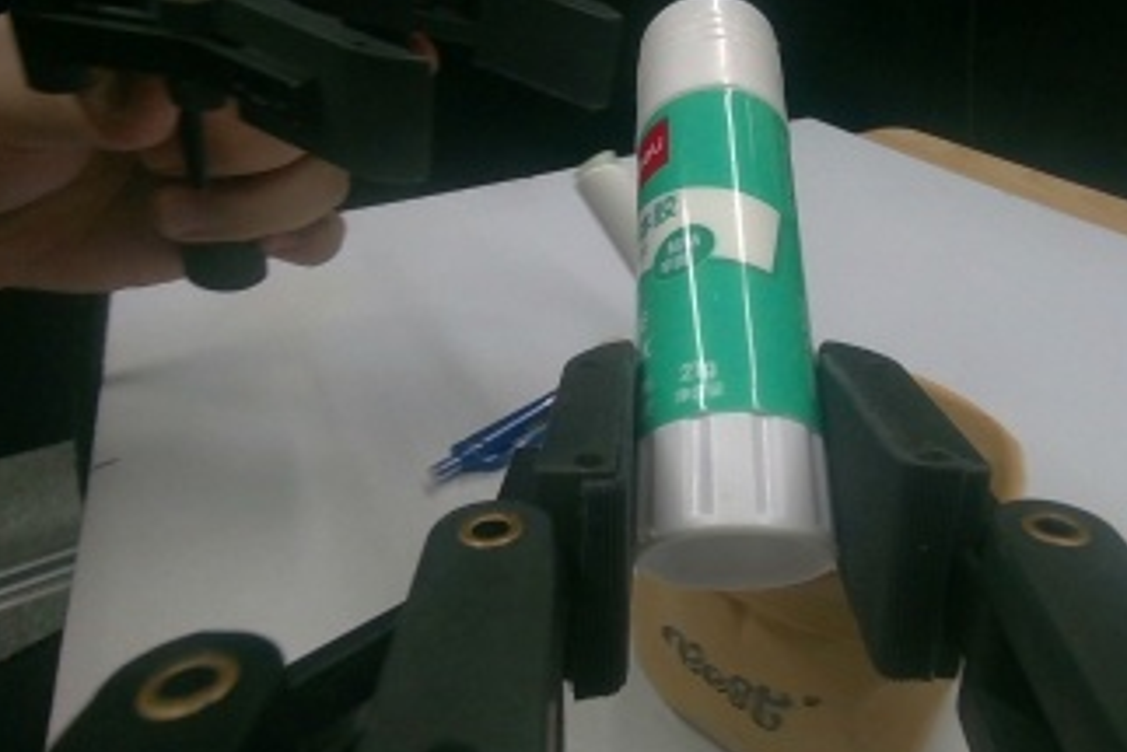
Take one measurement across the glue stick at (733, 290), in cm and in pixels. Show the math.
True size ≈ 2.1 cm
Opposite edges: (638, 290), (803, 290)
Apparent size = 803 - 638 = 165 px
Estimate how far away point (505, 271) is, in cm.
40.8
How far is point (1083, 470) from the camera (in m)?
0.262
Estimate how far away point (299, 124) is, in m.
0.133
